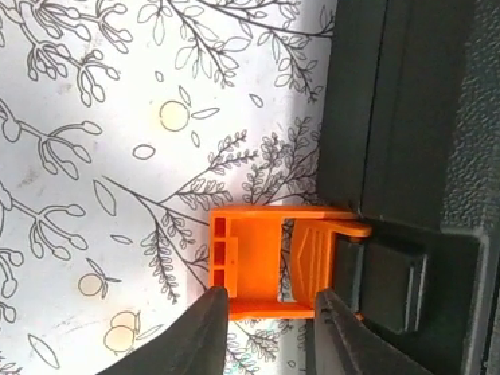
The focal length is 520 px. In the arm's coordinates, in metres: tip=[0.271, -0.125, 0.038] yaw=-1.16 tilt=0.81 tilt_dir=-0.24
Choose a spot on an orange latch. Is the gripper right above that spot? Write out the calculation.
Orange latch: at (246, 230)
Going straight down, the gripper lands at: (238, 280)
Offset right in the picture ≈ 0.006 m
Offset up in the picture ≈ 0.015 m
Picture right, in the arm's axes = (cos(yaw), sin(yaw)) = (cos(-1.16), sin(-1.16)) = (0.399, -0.917)
Picture up, in the arm's axes = (-sin(yaw), cos(yaw)) = (0.917, 0.399)
Move = offset right × picture right + offset up × picture up = 0.006 × (0.399, -0.917) + 0.015 × (0.917, 0.399) = (0.016, 0.000) m
Goal = tip + move = (0.271, -0.125) + (0.016, 0.000) = (0.287, -0.125) m
Length of the move = √(0.016² + 0.000²) = 0.016 m
Lined up (within 0.02 m)? 0.016 < 0.02, so yes
